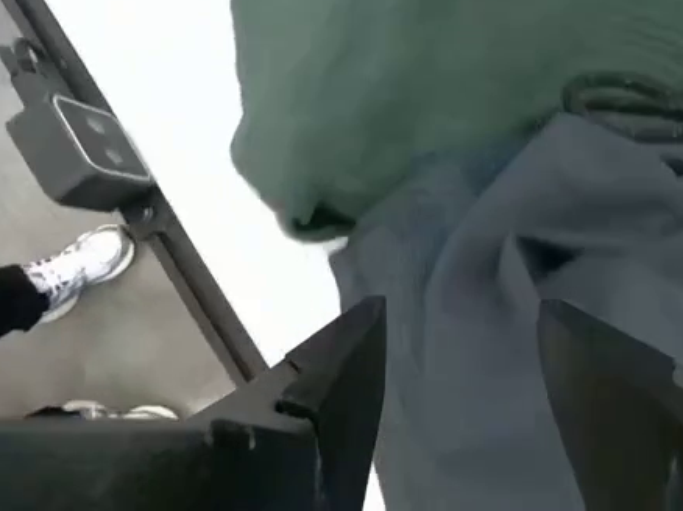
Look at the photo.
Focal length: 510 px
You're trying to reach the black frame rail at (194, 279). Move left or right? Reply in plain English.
Compared with the jaws, the black frame rail at (194, 279) is off to the left.
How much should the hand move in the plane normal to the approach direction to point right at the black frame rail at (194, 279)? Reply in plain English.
The sideways and vertical offset from the gripper's axis to the black frame rail at (194, 279) is 5.2 inches to the left and 2.6 inches down.
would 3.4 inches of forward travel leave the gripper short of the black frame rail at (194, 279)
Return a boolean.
True
